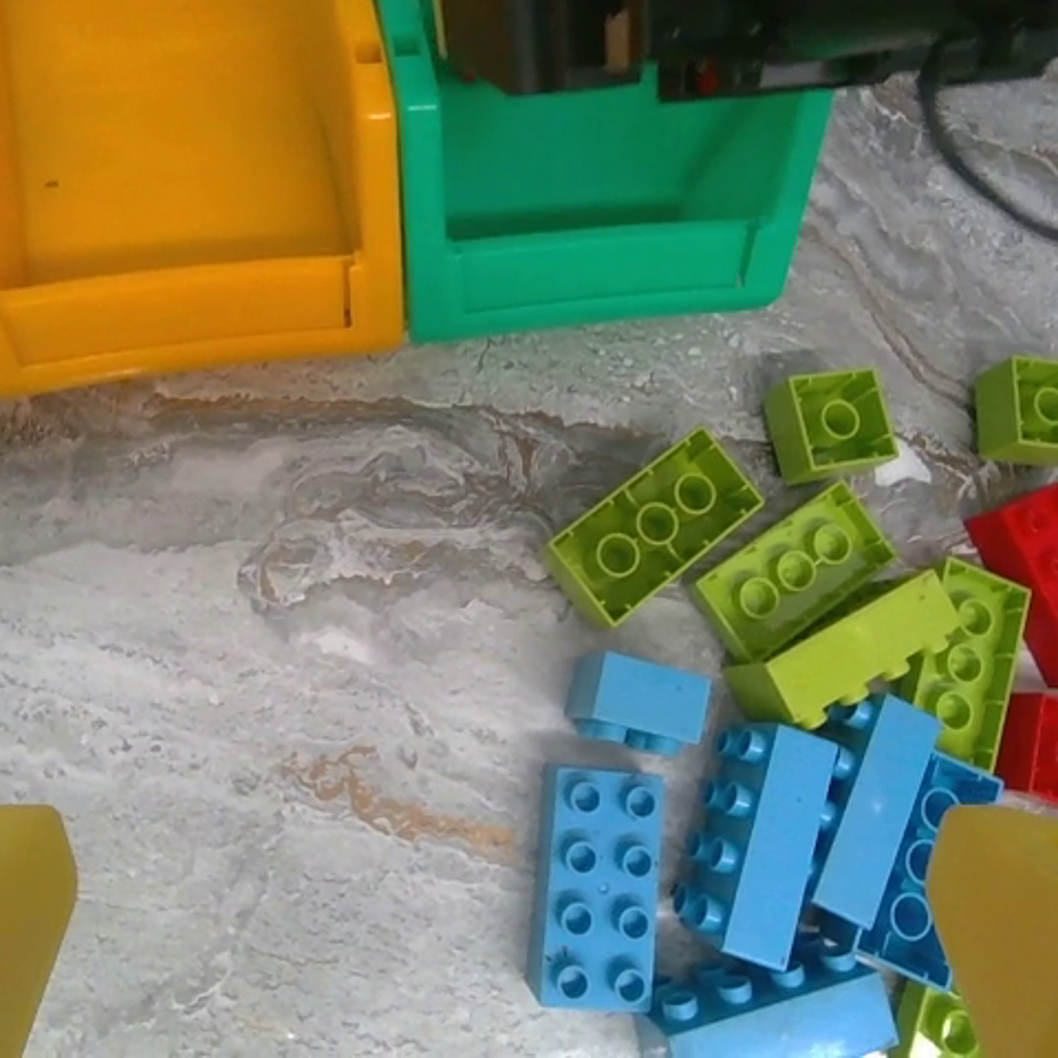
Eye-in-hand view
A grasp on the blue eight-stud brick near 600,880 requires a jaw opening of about 0.03 m.
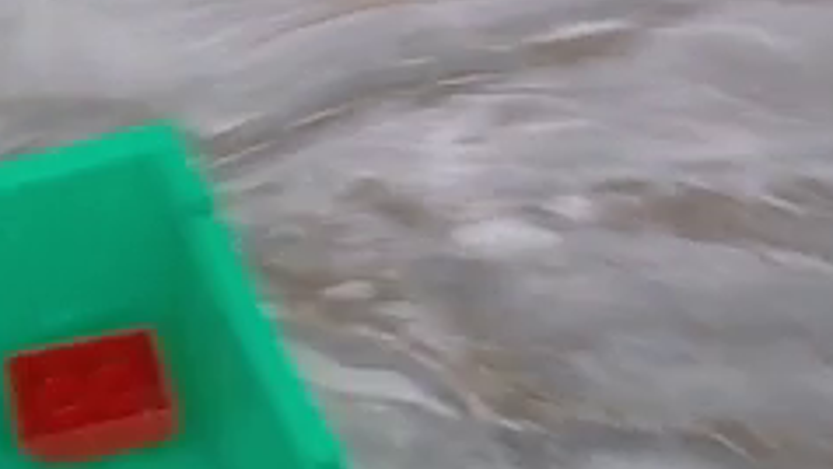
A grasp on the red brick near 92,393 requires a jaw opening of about 0.05 m.
